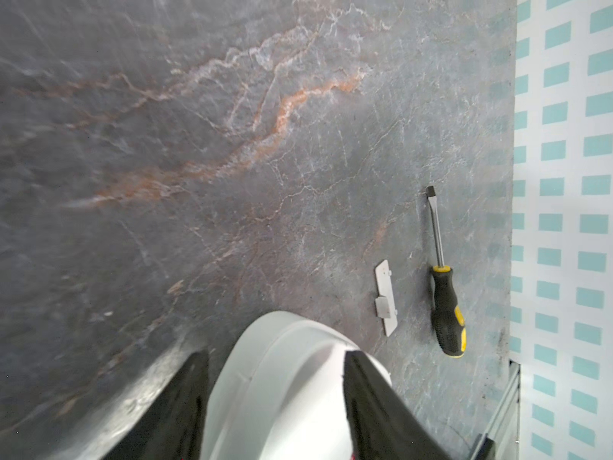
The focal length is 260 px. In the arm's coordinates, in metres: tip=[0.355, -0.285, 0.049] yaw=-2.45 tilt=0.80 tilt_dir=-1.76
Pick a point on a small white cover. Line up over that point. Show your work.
Small white cover: pixel (387, 293)
Going straight down, the gripper lands at: (261, 360)
Error right in the picture ≈ 0.136 m
Error up in the picture ≈ -0.001 m
Picture right, in the arm's axes = (cos(yaw), sin(yaw)) = (cos(-2.45), sin(-2.45)) = (-0.770, -0.638)
Picture up, in the arm's axes = (-sin(yaw), cos(yaw)) = (0.638, -0.770)
Move = error right · picture right + error up · picture up = 0.136 · (-0.770, -0.638) + (-0.001) · (0.638, -0.770) = (-0.105, -0.086) m
New position = tip + move = (0.355, -0.285) + (-0.105, -0.086) = (0.250, -0.371) m
Length of the move = √((-0.105)² + (-0.086)²) = 0.136 m
Lined up before the move (within 0.02 m)? 0.136 ≥ 0.02, so no
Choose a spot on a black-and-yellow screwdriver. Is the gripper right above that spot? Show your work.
Black-and-yellow screwdriver: pixel (444, 303)
Going straight down, the gripper lands at: (261, 360)
Error right in the picture ≈ 0.220 m
Error up in the picture ≈ -0.021 m, ignoring height (the point only appears above the landing spot because of the viewpoint)
Picture right, in the arm's axes = (cos(yaw), sin(yaw)) = (cos(-2.45), sin(-2.45)) = (-0.770, -0.638)
Picture up, in the arm's axes = (-sin(yaw), cos(yaw)) = (0.638, -0.770)
Move = error right · picture right + error up · picture up = 0.220 · (-0.770, -0.638) + (-0.021) · (0.638, -0.770) = (-0.183, -0.124) m
New position = tip + move = (0.355, -0.285) + (-0.183, -0.124) = (0.172, -0.409) m
Length of the move = √((-0.183)² + (-0.124)²) = 0.221 m
Lined up (within 0.02 m)? 0.221 ≥ 0.02, so no
